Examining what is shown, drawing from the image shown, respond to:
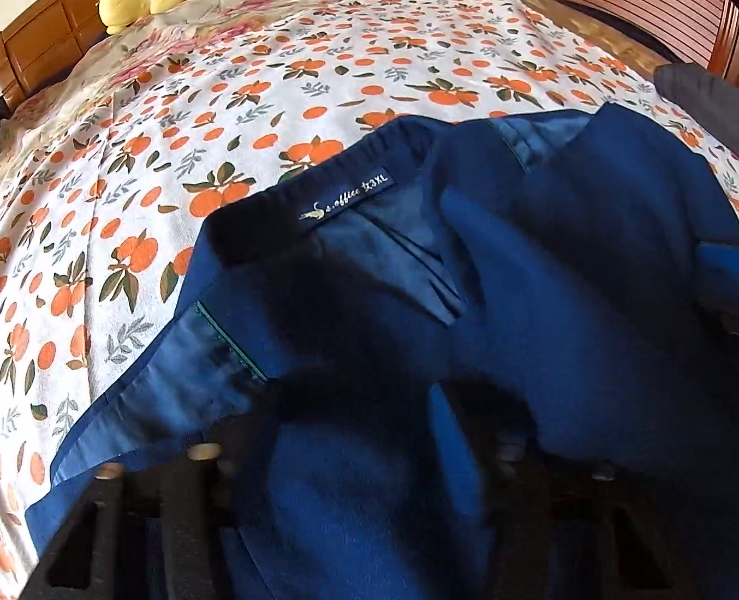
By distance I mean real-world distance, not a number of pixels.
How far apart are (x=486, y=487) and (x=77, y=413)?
0.198 metres

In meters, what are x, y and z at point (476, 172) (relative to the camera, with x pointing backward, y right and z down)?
(-0.148, 0.052, -0.061)

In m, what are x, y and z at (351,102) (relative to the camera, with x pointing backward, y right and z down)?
(-0.241, -0.013, -0.161)

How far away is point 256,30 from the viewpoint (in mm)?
418

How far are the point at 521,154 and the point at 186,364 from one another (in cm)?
18.4

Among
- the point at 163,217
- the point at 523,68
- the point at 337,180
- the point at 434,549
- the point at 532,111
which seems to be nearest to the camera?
the point at 434,549

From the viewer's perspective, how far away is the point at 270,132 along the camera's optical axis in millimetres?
229

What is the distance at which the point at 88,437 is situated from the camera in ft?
0.296

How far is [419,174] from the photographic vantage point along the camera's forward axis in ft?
0.553

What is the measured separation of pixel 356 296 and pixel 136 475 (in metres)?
0.102

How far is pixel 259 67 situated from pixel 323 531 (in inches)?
16.65

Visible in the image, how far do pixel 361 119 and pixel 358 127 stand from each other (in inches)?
0.45

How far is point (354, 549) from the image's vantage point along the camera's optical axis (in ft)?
0.286

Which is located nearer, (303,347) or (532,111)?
(303,347)

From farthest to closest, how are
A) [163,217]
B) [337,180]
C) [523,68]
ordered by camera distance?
[523,68]
[163,217]
[337,180]

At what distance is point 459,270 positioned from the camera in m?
0.135

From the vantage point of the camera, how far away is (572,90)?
0.812 ft

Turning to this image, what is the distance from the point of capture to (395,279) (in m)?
0.142

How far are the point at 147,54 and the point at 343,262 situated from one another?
888mm

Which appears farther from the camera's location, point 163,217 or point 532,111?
point 532,111

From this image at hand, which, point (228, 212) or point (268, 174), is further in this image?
point (268, 174)

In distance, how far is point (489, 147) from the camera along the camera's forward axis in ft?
0.495

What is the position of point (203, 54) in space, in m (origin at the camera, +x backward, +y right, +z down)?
(-0.389, -0.262, -0.403)
